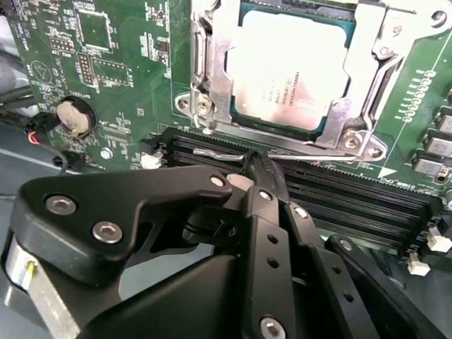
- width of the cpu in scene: 4.9cm
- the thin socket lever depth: 16.0cm
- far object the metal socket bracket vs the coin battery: the coin battery
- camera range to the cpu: 12.8cm
